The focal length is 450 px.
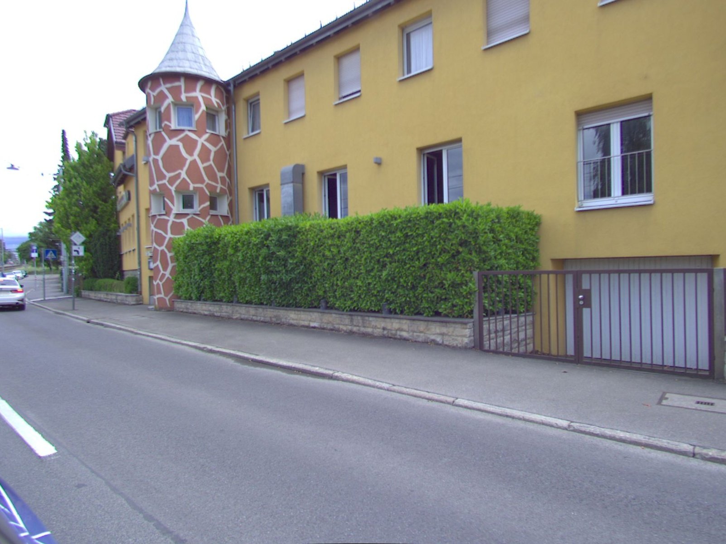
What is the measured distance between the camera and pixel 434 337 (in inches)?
326

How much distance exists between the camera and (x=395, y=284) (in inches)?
355

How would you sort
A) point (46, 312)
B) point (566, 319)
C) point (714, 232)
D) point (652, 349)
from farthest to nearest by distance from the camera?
point (46, 312) → point (566, 319) → point (652, 349) → point (714, 232)

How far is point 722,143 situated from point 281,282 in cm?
925

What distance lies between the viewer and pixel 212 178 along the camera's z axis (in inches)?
648

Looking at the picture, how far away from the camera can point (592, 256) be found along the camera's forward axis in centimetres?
893

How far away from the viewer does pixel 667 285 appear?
8.52m

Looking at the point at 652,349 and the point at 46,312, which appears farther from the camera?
the point at 46,312

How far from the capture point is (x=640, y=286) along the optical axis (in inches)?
350

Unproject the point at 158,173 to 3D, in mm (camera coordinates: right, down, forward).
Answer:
(-7277, -3399, 16071)

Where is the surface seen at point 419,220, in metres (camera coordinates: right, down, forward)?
(1.06, -0.94, 8.52)

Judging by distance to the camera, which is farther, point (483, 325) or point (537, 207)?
point (537, 207)

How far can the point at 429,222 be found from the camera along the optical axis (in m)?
8.41

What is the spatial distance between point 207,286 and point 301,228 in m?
4.88

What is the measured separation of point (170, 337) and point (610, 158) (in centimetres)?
1044

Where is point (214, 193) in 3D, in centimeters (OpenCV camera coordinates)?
(-542, -279, 1656)

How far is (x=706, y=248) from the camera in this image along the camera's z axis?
7.73 m

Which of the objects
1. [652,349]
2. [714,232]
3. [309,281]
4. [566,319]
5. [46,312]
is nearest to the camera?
[714,232]

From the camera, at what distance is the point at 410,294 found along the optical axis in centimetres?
877

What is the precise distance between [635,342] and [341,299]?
598cm

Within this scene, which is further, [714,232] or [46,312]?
[46,312]

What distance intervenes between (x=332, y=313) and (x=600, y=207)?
5.97 m

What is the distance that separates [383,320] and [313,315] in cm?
220
